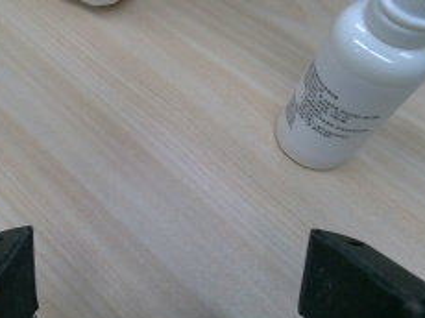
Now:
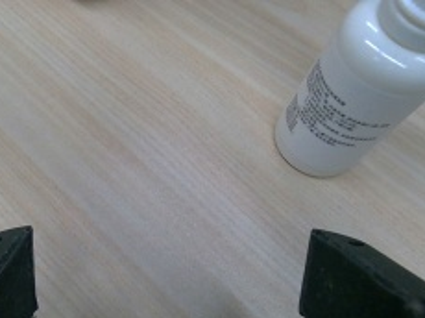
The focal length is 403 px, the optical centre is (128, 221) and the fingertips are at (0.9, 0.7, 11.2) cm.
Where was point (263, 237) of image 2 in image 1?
[265, 224]
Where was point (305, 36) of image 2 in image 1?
[304, 42]
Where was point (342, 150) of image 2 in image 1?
[338, 143]
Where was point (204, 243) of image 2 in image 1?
[210, 229]
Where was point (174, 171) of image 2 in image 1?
[182, 164]
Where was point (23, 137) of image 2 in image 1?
[42, 134]
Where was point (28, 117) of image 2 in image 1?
[47, 116]
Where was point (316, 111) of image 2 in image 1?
[313, 106]
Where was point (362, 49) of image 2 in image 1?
[352, 47]
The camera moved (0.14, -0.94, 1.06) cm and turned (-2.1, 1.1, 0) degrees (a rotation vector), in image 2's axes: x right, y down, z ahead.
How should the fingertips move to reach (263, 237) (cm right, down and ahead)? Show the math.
In image 1: (265, 224)
Lens distortion: small
With the camera's turn undone = (265, 224) rotated by (2.1, -1.1, 0) degrees = (256, 209)
Parallax in y = 209 - 237 = -28 px
Pixels from centre = 209 - 221 = -12 px
Depth = (focal length * move down - pixels from centre * move ahead) / parallax = (403 * (-0.94) - (-12) * 1.06) / (-28) = (-378.82 - (-12.72)) / (-28) = -366.1 / (-28) = 13.1 cm
Right of the camera = (x - centre x) * depth / focal length = (263 - 128) * 13.1 / 403 = 4.4 cm
Down from the camera = (y - centre y) * depth / focal length = (237 - 221) * 13.1 / 403 = 0.5 cm
From the fingertips = (right, down, depth) - fingertips = (4.4, 0.5, 13.1) - (0.9, 0.7, 11.2) = (3.5, -0.2, 1.9) cm
Between the fingers? no
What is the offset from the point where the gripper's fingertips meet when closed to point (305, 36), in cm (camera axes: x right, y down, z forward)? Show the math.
In image 1: (304, 42)
Lens distortion: small
With the camera's turn undone = (304, 42) rotated by (2.1, -1.1, 0) degrees = (298, 26)
Parallax in y = 26 - 36 = -10 px
Pixels from centre = 26 - 221 = -195 px
Depth = (focal length * move down - pixels from centre * move ahead) / parallax = (403 * (-0.94) - (-195) * 1.06) / (-10) = (-378.82 - (-206.7)) / (-10) = -172.12 / (-10) = 17.2 cm
Right of the camera = (x - centre x) * depth / focal length = (305 - 128) * 17.2 / 403 = 7.6 cm
Down from the camera = (y - centre y) * depth / focal length = (36 - 221) * 17.2 / 403 = -7.9 cm
From the fingertips = (right, down, depth) - fingertips = (7.6, -7.9, 17.2) - (0.9, 0.7, 11.2) = (6.7, -8.6, 6.0) cm
Between the fingers? no
